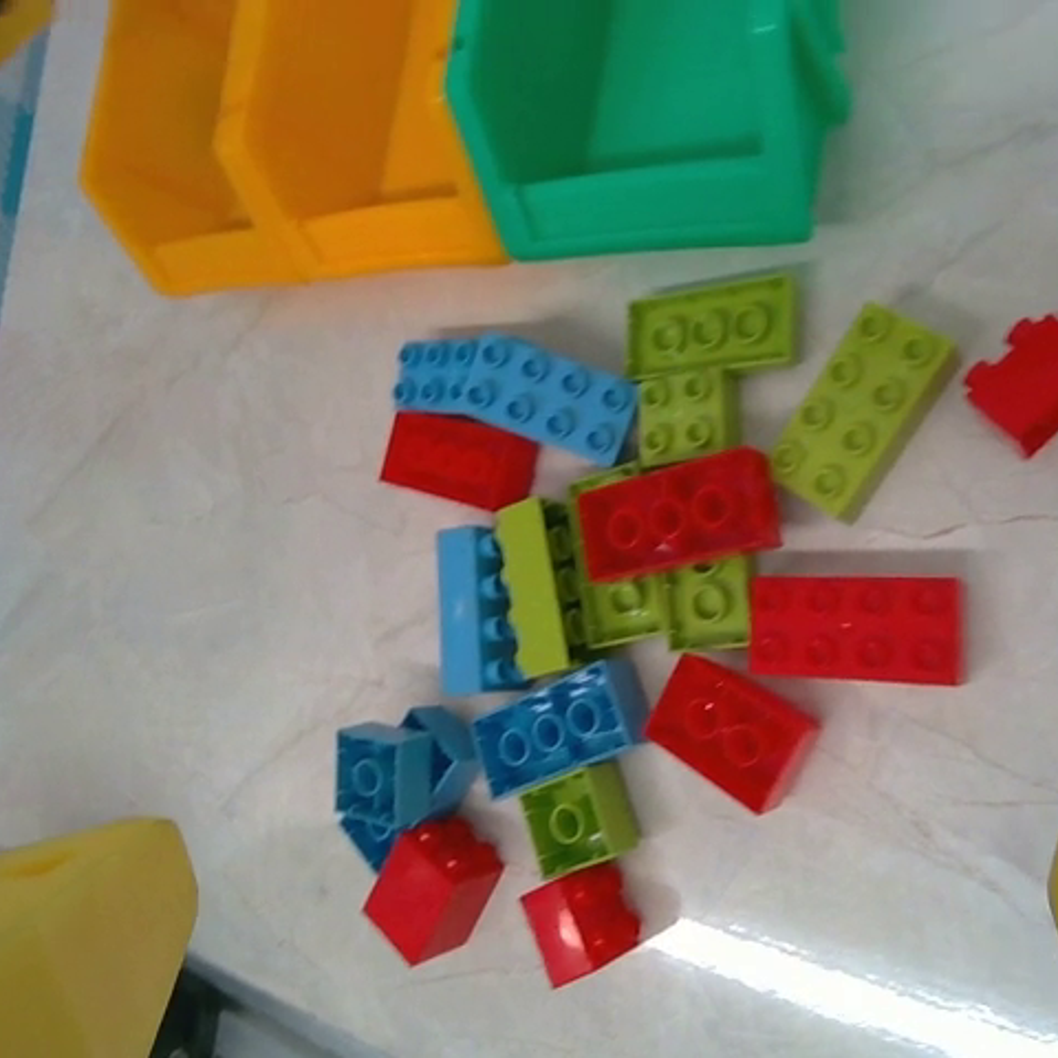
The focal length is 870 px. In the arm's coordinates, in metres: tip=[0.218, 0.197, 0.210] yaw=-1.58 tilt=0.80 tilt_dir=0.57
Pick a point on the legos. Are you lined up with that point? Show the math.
Legos: pixel (671, 541)
Where the gripper would land if lowered vertically: (940, 750)
Error right in the image ≈ -0.074 m
Error up in the image ≈ 0.067 m
Image right, in the arm's axes = (cos(yaw), sin(yaw)) = (cos(-1.58), sin(-1.58)) = (-0.009, -1.000)
Image up, in the arm's axes = (-sin(yaw), cos(yaw)) = (1.000, -0.009)
Move = error right * image right + error up * image up = -0.074 * (-0.009, -1.000) + 0.067 * (1.000, -0.009) = (0.068, 0.073) m
Goal = tip + move = (0.218, 0.197) + (0.068, 0.073) = (0.286, 0.270) m
Length of the move = sqrt(0.068^2 + 0.073^2) = 0.100 m
Lined up (within 0.02 m)? 0.100 >= 0.02, so no
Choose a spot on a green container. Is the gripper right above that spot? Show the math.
Green container: pixel (638, 210)
Where the gripper would land if lowered vertically: (940, 750)
Error right in the image ≈ -0.078 m
Error up in the image ≈ 0.181 m
Image right, in the arm's axes = (cos(yaw), sin(yaw)) = (cos(-1.58), sin(-1.58)) = (-0.009, -1.000)
Image up, in the arm's axes = (-sin(yaw), cos(yaw)) = (1.000, -0.009)
Move = error right * image right + error up * image up = -0.078 * (-0.009, -1.000) + 0.181 * (1.000, -0.009) = (0.182, 0.076) m
Goal = tip + move = (0.218, 0.197) + (0.182, 0.076) = (0.400, 0.273) m
Length of the move = sqrt(0.182^2 + 0.076^2) = 0.197 m
Lined up (within 0.02 m)? 0.197 >= 0.02, so no
